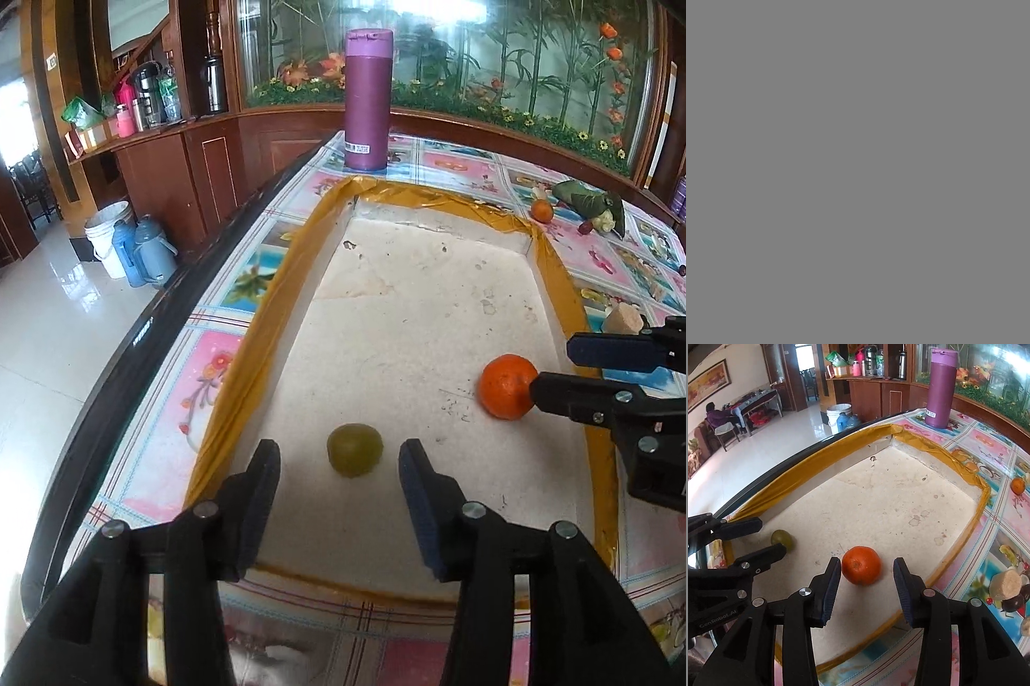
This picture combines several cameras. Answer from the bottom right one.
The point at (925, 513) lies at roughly 18.2 centimeters from the camera.
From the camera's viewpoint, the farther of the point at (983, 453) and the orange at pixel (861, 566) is the point at (983, 453).
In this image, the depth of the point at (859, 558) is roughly 13.0 centimeters.
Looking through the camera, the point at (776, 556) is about 13.1 centimeters away.
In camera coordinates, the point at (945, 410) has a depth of 28.5 centimeters.
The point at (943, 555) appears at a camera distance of 15.0 centimeters.
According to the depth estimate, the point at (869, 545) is 16.6 centimeters from the camera.
